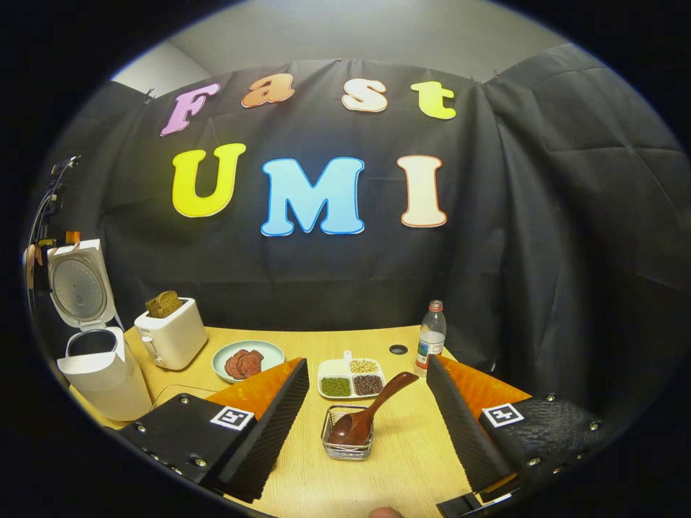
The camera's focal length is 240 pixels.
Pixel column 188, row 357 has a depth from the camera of 47.4 cm.
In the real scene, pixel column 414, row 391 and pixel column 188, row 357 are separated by 59.3 cm, point to point.
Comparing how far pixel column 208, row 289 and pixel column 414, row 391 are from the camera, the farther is pixel column 208, row 289.
